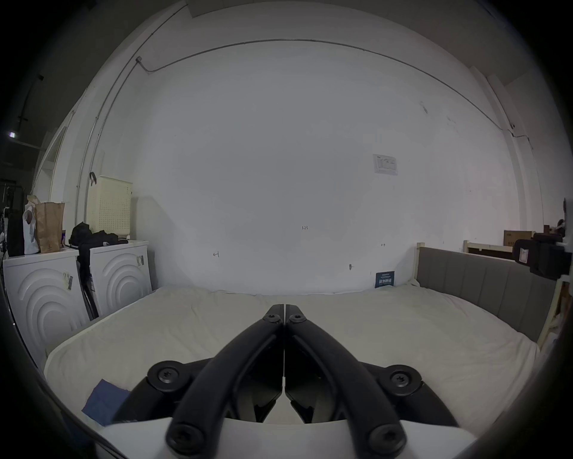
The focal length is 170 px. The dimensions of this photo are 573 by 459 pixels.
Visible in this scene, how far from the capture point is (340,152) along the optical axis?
1169 mm

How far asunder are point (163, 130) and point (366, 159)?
184.0 centimetres

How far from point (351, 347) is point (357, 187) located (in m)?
1.042

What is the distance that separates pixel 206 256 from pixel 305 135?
1185mm

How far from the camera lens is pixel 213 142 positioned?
116.6 cm

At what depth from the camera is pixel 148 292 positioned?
102.0 cm

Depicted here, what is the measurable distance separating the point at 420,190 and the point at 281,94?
1.465 metres

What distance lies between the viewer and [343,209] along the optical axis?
1.176 m

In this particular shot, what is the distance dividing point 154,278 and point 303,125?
181.8 cm

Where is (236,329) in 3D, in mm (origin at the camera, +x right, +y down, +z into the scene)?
(-222, 437, 653)

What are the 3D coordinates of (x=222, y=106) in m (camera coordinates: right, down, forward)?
(-0.562, -1.077, 1.156)

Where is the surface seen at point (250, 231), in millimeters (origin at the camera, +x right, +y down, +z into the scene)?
(-255, 9, 1178)

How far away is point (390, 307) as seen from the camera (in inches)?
31.37

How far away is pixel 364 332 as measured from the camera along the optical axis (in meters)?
0.608

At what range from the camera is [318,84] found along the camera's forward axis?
1150 millimetres

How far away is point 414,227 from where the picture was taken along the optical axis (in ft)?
3.848

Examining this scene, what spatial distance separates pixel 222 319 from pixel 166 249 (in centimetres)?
88.4

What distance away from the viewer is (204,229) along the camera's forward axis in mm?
1181
